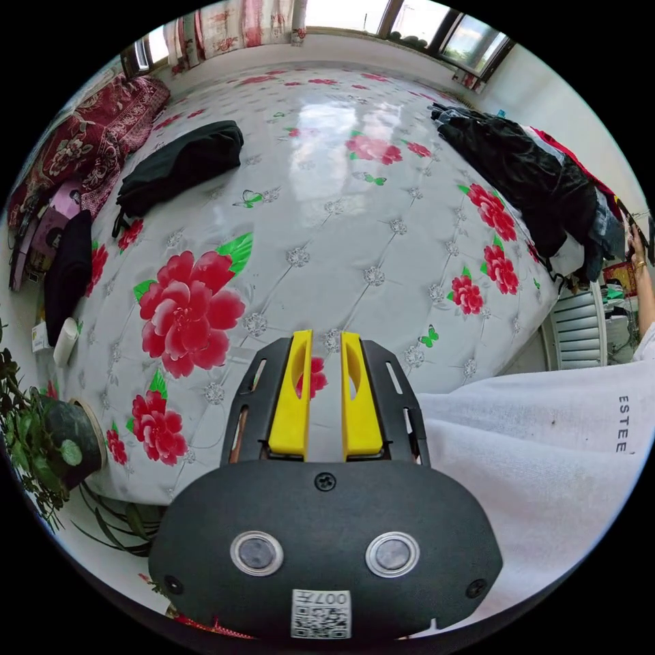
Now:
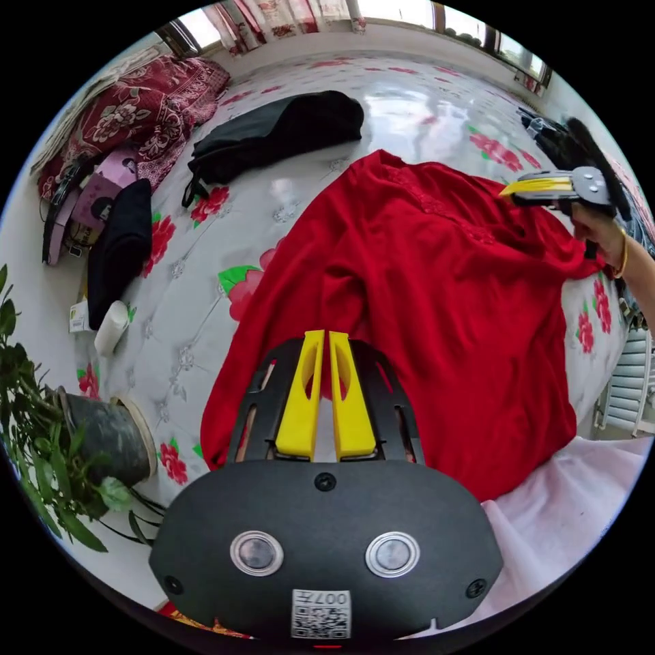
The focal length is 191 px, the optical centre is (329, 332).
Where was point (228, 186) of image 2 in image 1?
[143, 218]
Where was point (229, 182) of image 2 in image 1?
[143, 215]
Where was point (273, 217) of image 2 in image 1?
[167, 243]
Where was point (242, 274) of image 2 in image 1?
[147, 287]
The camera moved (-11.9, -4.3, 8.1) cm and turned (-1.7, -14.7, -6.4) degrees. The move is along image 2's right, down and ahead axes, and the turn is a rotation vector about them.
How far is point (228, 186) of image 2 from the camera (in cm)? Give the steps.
In image 1: (143, 218)
Lens distortion: too large to triangulate
Estimated depth ≈ 22.7 cm
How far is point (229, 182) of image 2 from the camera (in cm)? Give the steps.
In image 1: (143, 215)
Lens distortion: too large to triangulate
Estimated depth ≈ 22.8 cm
